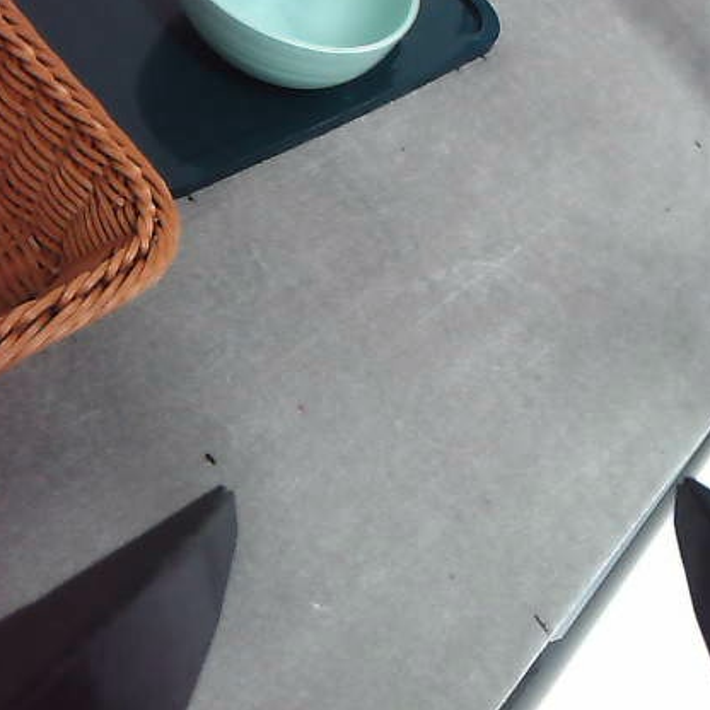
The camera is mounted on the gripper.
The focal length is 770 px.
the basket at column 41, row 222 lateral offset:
16 cm to the left.
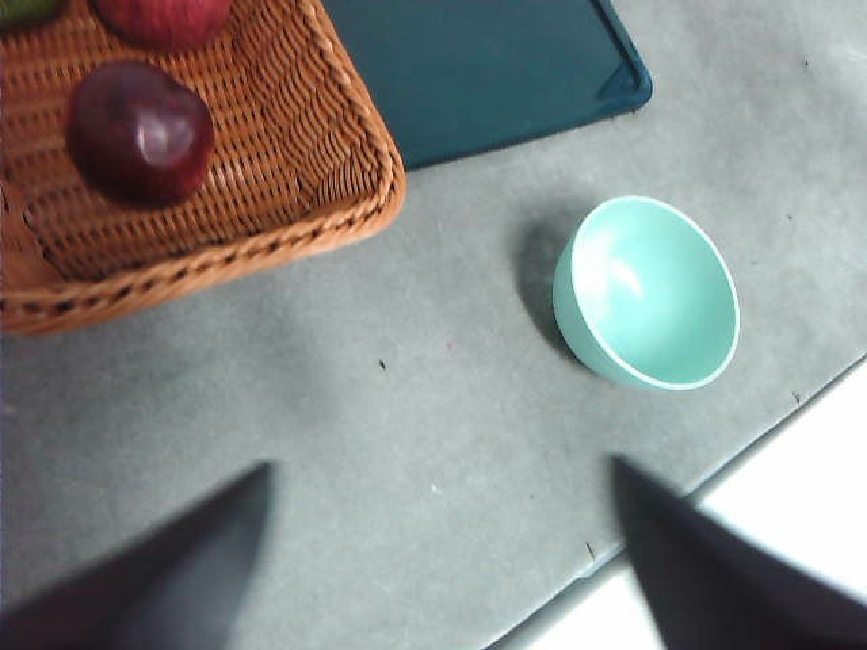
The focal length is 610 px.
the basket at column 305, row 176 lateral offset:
8 cm to the left.
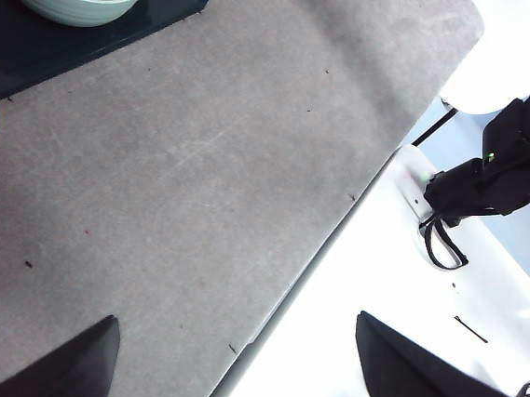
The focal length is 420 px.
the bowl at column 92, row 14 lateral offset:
11 cm to the left.
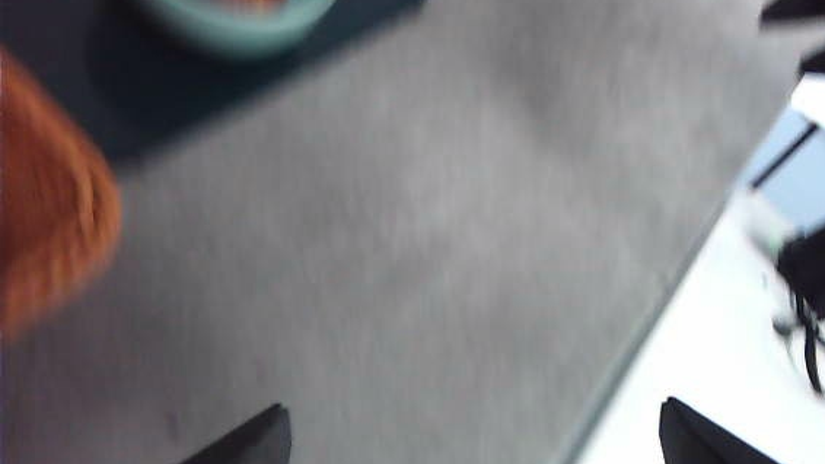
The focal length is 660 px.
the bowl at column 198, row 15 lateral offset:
14 cm to the left.
